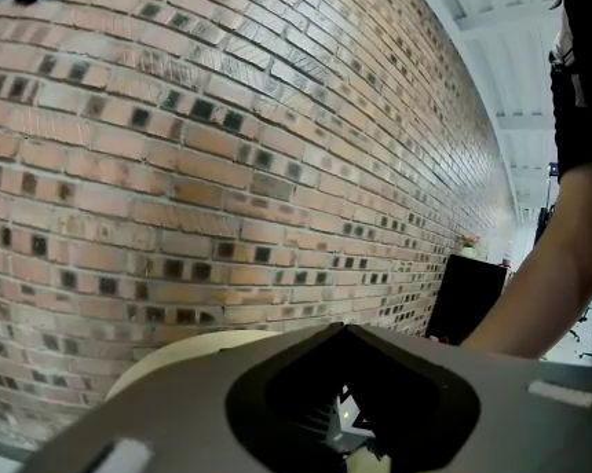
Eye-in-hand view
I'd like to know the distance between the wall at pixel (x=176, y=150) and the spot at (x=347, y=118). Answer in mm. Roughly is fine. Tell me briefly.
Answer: Roughly 509 millimeters in a straight line.
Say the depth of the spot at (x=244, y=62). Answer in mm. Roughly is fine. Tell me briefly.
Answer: 432 millimeters.
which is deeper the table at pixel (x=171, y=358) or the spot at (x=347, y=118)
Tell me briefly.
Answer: The spot at (x=347, y=118) lies farther out.
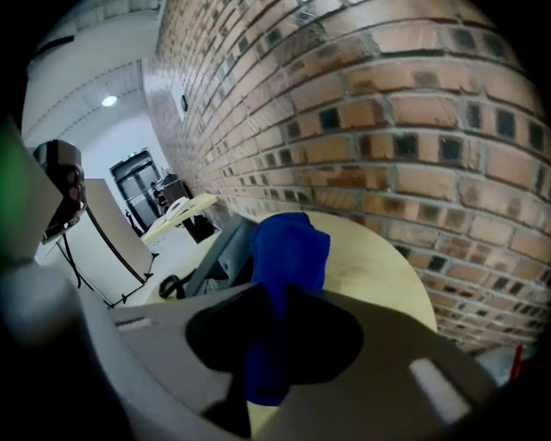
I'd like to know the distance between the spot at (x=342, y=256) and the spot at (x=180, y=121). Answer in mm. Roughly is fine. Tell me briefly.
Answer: Roughly 1423 millimeters in a straight line.
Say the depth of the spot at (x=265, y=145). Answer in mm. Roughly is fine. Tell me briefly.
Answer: 378 millimeters.
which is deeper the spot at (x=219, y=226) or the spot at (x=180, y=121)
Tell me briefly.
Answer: The spot at (x=219, y=226) lies farther out.
